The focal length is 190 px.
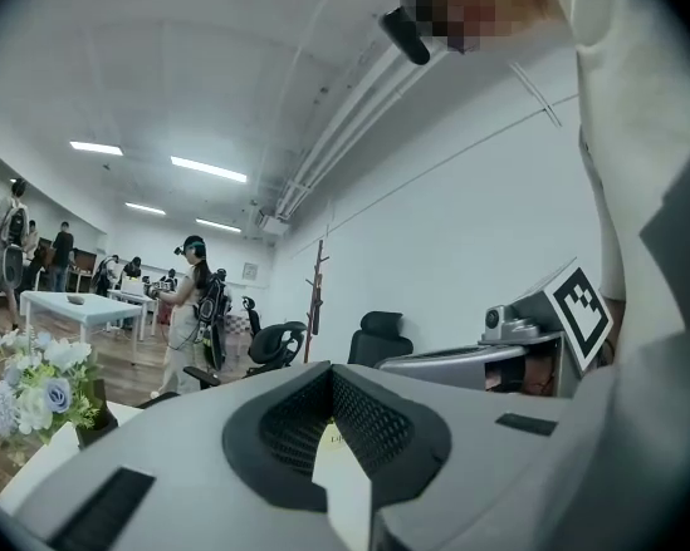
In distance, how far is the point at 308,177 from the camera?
7.749ft

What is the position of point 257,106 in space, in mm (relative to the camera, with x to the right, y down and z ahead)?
(-1215, -2399, 1912)

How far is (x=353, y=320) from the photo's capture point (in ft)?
5.63

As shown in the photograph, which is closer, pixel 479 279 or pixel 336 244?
pixel 479 279

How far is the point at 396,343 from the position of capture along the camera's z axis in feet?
3.61

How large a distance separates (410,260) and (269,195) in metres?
3.83

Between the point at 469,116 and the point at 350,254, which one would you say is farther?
the point at 350,254

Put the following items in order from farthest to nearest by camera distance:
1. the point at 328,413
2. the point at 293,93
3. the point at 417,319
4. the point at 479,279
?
the point at 293,93 > the point at 417,319 > the point at 479,279 > the point at 328,413

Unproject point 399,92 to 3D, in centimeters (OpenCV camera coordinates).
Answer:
(43.3, -136.6, 103.7)

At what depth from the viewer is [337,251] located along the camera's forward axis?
2.26 m

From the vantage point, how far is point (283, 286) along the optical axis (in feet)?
13.79

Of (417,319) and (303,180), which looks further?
(303,180)

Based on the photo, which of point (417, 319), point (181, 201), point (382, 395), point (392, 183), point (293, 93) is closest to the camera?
point (382, 395)

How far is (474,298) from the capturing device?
2.834 feet

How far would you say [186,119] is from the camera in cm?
185.2

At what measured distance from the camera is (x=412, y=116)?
1.40 metres

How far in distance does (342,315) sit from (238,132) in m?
3.25

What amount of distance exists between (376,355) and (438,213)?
3.274 feet

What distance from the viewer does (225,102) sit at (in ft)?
5.75

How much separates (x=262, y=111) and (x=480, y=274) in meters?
3.23

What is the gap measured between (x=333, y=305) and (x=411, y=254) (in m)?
1.12

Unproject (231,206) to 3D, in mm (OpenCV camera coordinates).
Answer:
(-3159, -1922, 4552)

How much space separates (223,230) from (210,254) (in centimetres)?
86.8
